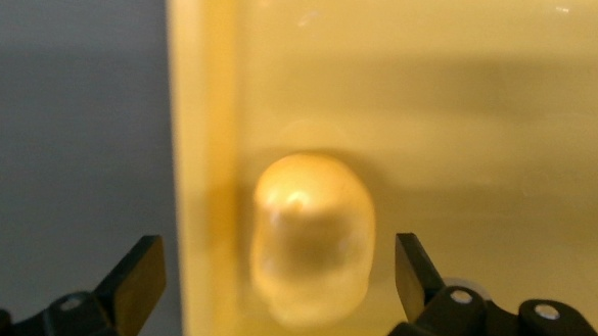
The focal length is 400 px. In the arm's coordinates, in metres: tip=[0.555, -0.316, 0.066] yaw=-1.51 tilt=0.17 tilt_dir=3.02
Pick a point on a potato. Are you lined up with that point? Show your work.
Potato: pixel (313, 240)
Spot straight below the gripper: (285, 231)
Offset right in the picture ≈ 0.013 m
Offset up in the picture ≈ -0.004 m
Picture right, in the arm's axes = (cos(yaw), sin(yaw)) = (cos(-1.51), sin(-1.51)) = (0.061, -0.998)
Picture up, in the arm's axes = (-sin(yaw), cos(yaw)) = (0.998, 0.061)
Move = offset right × picture right + offset up × picture up = 0.013 × (0.061, -0.998) + (-0.004) × (0.998, 0.061) = (-0.003, -0.013) m
New position = tip + move = (0.555, -0.316) + (-0.003, -0.013) = (0.552, -0.329) m
Length of the move = √((-0.003)² + (-0.013)²) = 0.013 m
Lined up (within 0.02 m)? 0.013 < 0.02, so yes
